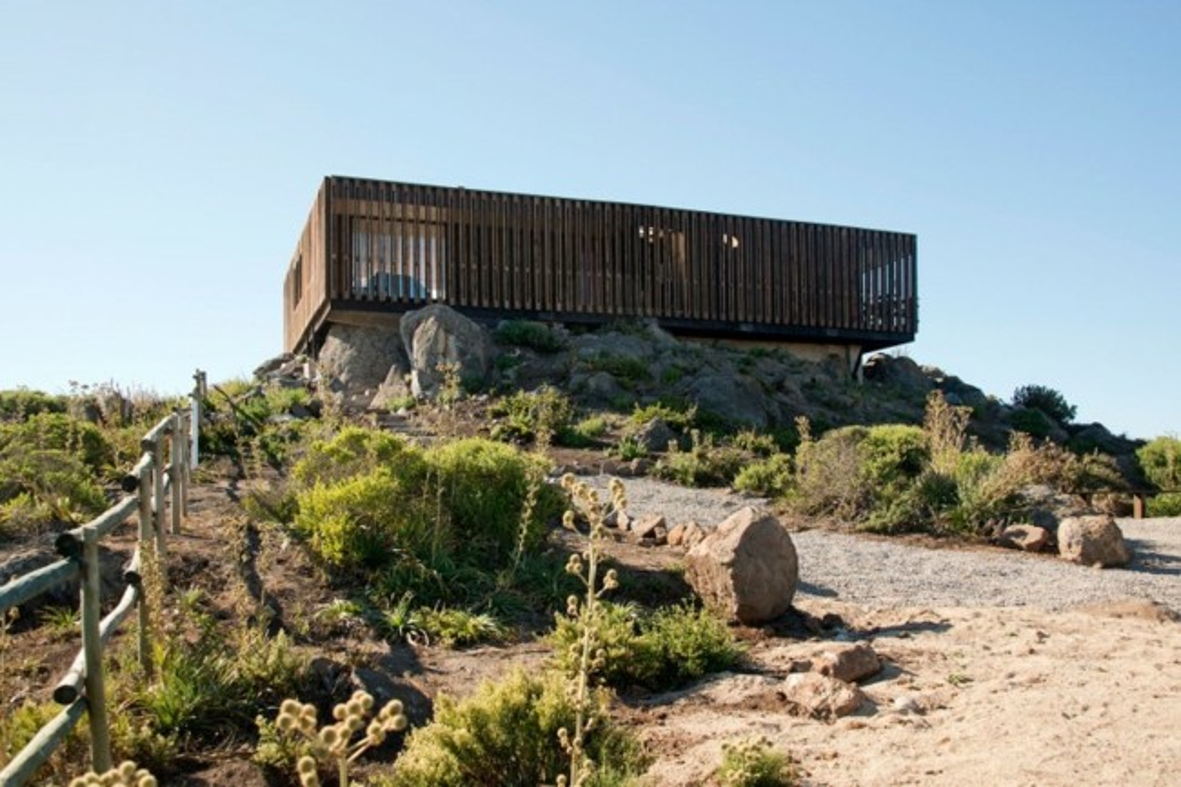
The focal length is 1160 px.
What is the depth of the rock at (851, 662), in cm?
616.0
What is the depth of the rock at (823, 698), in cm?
564.8
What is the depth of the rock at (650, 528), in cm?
1003.9
